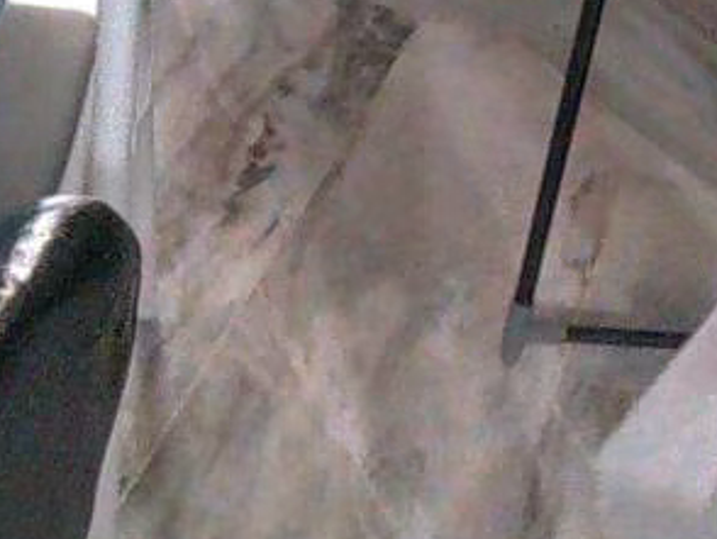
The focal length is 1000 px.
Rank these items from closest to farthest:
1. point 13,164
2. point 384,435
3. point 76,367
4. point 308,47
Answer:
point 76,367
point 13,164
point 384,435
point 308,47

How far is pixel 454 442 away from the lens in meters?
0.846

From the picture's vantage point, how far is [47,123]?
488 millimetres

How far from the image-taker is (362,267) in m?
0.937

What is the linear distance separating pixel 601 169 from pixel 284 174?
34.2cm

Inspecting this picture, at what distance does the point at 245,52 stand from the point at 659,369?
21.66 inches

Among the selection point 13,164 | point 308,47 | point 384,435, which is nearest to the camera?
point 13,164

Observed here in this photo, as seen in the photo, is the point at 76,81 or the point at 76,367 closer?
the point at 76,367

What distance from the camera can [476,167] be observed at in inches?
40.54

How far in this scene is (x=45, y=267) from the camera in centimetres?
8.2

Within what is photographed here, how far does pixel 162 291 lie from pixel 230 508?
21.0cm

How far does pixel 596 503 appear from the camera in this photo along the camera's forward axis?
32.84 inches

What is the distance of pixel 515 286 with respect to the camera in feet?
3.114

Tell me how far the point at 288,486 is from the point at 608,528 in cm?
26.4

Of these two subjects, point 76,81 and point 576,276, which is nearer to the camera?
point 76,81

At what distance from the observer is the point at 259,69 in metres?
1.072

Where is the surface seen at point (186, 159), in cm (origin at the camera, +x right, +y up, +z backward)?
(-17.0, 10.9, -98.3)

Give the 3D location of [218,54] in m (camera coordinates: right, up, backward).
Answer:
(-0.154, 0.235, -1.076)

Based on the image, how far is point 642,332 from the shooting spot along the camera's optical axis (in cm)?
90.0

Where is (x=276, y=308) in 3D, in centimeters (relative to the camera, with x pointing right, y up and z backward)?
(-7.3, -3.4, -89.6)

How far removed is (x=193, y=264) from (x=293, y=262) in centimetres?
9.1

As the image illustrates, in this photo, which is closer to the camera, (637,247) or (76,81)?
(76,81)

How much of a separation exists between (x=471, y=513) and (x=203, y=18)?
0.624 metres
